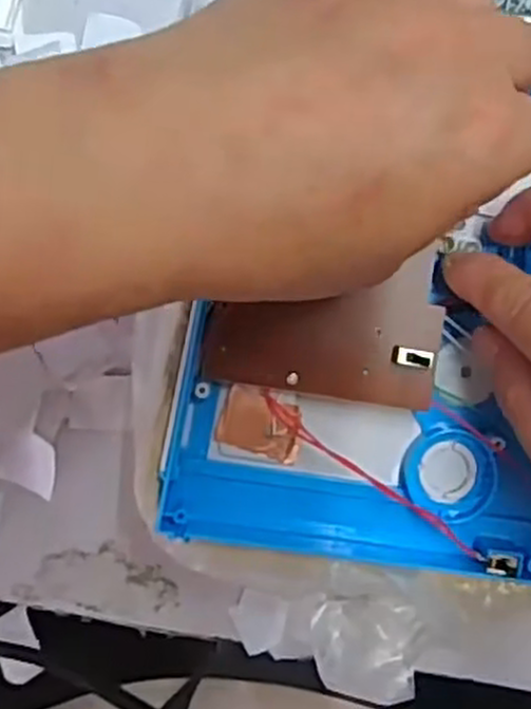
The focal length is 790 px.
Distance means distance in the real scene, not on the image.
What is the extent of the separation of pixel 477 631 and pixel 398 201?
0.201 m

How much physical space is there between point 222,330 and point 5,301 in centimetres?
10.6

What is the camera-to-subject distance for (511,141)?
176 millimetres

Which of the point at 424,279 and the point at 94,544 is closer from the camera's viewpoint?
the point at 424,279

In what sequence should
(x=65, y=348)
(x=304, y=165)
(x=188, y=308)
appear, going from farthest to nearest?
1. (x=65, y=348)
2. (x=188, y=308)
3. (x=304, y=165)

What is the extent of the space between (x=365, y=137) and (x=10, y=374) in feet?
0.575

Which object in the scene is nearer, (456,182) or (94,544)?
(456,182)

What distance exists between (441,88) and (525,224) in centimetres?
8.4

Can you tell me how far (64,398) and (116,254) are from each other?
0.151m

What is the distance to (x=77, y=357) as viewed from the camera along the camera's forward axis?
0.948 feet

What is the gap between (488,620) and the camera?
0.305 meters

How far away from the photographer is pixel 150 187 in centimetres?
15.4

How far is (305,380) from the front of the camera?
0.850 ft

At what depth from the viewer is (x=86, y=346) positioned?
28.8 cm

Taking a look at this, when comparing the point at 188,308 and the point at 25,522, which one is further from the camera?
the point at 25,522

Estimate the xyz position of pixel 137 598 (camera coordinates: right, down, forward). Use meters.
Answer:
(-0.044, 0.086, 0.306)

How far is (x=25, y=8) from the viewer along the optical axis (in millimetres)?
279

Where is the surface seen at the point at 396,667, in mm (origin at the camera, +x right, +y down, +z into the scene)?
(44, 101, 268)

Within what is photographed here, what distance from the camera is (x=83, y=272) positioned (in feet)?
0.512

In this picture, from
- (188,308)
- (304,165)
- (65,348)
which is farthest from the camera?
(65,348)

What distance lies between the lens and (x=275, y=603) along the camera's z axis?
304 millimetres

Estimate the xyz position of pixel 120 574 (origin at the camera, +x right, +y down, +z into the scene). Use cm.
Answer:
(-5.1, 7.7, 30.5)

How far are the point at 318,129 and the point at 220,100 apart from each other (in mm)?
21
